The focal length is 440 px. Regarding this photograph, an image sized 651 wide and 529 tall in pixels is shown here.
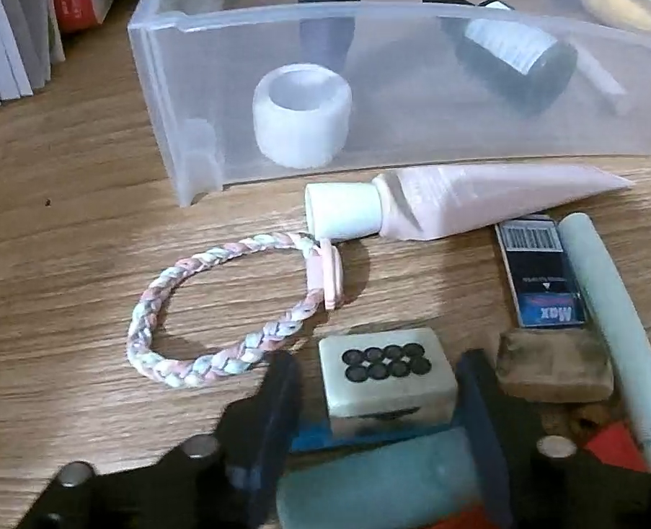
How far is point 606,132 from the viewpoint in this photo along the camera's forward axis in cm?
17.6

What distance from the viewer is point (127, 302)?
14.4 centimetres

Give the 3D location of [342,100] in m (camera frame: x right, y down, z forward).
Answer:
(0.005, -0.055, 0.143)

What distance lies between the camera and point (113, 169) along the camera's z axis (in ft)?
0.585

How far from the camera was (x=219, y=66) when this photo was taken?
0.120 m

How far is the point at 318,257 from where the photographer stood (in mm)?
141

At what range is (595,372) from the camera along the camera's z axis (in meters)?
0.112

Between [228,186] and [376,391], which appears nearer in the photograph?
[376,391]

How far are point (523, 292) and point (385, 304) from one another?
1.90 inches

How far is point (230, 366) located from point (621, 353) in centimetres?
11.9

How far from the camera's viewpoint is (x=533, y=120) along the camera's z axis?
16.5cm

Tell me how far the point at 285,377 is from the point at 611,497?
0.076 meters

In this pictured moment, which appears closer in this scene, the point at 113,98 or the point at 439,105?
the point at 439,105

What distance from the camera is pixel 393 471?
4.13 inches

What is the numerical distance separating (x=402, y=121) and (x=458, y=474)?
0.121 metres

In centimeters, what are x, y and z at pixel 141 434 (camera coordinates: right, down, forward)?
(-5.7, 5.1, 12.0)

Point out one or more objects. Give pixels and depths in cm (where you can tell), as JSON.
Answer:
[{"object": "blue Max box", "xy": [539, 276], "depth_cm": 14.5}, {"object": "clear plastic bin", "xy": [633, 131]}, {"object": "braided bracelet", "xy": [229, 312]}, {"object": "brown eraser", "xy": [554, 373], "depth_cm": 11.4}, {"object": "pink tube", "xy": [474, 207], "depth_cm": 15.6}, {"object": "teal tube", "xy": [381, 496], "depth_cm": 10.1}]

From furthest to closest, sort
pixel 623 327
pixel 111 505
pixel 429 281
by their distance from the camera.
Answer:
1. pixel 429 281
2. pixel 623 327
3. pixel 111 505
